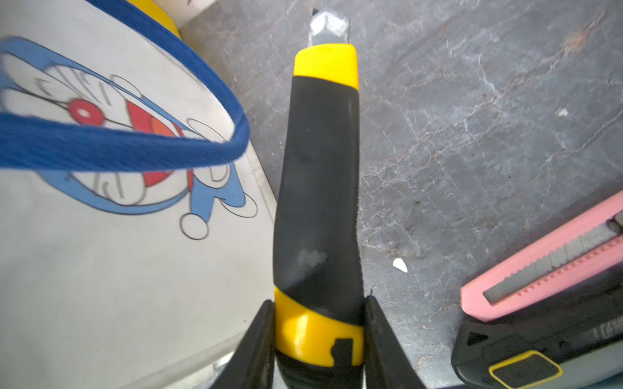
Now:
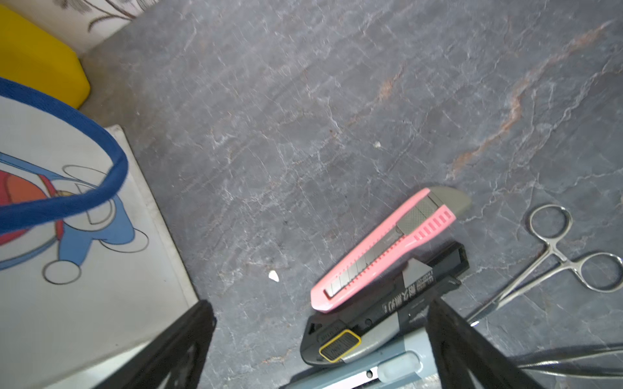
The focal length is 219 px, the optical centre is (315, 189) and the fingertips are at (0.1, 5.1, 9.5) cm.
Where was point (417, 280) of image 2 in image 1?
out of view
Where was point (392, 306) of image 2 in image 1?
[608, 330]
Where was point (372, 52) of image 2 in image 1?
out of view
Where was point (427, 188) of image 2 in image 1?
out of view
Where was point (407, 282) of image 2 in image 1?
out of view
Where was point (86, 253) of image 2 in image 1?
[211, 211]
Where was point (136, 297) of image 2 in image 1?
[253, 265]
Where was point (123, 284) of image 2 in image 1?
[243, 249]
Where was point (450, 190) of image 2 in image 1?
out of view
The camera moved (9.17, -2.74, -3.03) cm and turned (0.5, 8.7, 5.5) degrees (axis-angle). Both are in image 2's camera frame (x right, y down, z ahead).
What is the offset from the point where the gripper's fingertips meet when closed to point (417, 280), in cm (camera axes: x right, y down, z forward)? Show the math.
In image 1: out of view, so can't triangulate
Depth ≈ 18.1 cm
Right of the camera ≈ 8.4 cm
Down from the camera ≈ 7.1 cm
Offset = (right, down, depth) − fingertips = (8.4, 7.1, 18.1) − (0.1, 5.1, 9.5) = (8.3, 2.0, 8.6) cm
Is that point where the fingertips would close? no
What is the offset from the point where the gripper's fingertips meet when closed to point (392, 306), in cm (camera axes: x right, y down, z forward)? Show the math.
In image 1: (608, 330)
Lens distortion: small
With the camera's turn undone = (608, 330) rotated by (-0.5, -8.7, -5.5) degrees = (541, 287)
Shift in x = 541 − 392 = 149 px
Pixels from centre = 541 − 315 = 226 px
Depth = (focal length × move right − pixels from centre × move ahead) ÷ shift = (219 × 9.17 − 226 × (-3.03)) ÷ 149 = (2008.23 − (-684.78)) ÷ 149 = 2693.01 ÷ 149 = 18.1 cm
Right of the camera ≈ 6.3 cm
Down from the camera ≈ 9.0 cm
Offset = (right, down, depth) − fingertips = (6.3, 9.0, 18.1) − (0.1, 5.1, 9.5) = (6.2, 3.9, 8.6) cm
Is that point where the fingertips would close? no
